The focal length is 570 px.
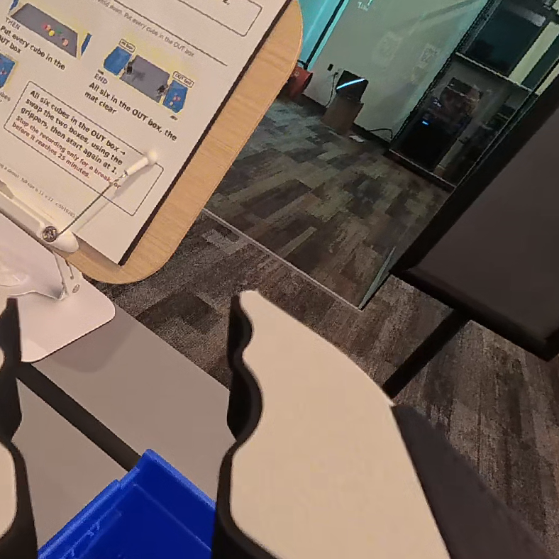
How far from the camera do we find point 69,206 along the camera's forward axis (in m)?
0.399

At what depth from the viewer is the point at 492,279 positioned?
0.850 meters

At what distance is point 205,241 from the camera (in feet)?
8.843

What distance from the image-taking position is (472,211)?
81.3cm

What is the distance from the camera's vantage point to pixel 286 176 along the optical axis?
4.346 meters

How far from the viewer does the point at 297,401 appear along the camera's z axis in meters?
0.096
